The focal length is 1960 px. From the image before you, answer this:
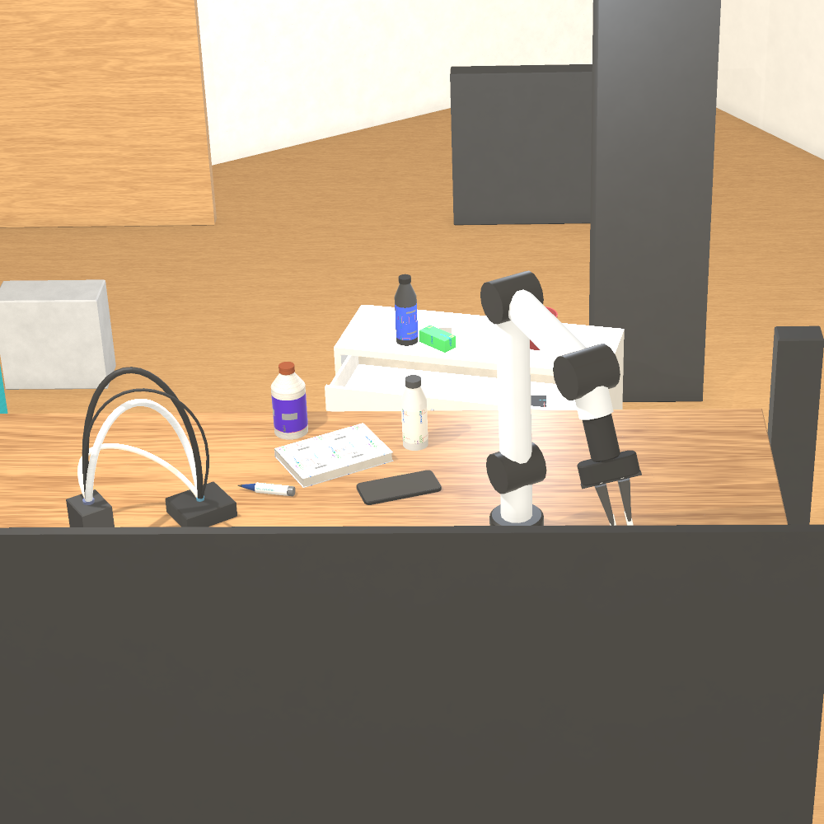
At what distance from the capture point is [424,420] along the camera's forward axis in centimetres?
366.3

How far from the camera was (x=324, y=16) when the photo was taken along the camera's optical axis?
270.43 inches

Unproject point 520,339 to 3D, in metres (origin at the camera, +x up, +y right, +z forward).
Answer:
(0.120, 0.179, 3.225)

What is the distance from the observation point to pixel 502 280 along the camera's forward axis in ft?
10.475

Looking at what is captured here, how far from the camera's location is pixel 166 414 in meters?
3.424

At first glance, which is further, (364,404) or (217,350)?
(217,350)

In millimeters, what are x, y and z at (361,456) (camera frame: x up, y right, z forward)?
(-82, -94, 3636)

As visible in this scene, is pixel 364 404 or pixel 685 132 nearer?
pixel 364 404

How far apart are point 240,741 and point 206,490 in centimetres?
52.0

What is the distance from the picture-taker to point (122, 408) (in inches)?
130.93

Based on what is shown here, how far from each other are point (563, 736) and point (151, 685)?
670 mm

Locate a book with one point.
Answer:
(333, 455)

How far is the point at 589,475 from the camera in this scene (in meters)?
3.062

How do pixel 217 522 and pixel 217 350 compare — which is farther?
pixel 217 350

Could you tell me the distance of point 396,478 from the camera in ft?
11.764

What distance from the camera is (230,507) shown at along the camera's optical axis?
11.439 ft

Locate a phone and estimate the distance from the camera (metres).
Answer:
[398, 487], 3.558 metres

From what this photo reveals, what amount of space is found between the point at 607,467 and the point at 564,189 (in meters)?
3.344

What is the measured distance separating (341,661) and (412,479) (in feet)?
1.829
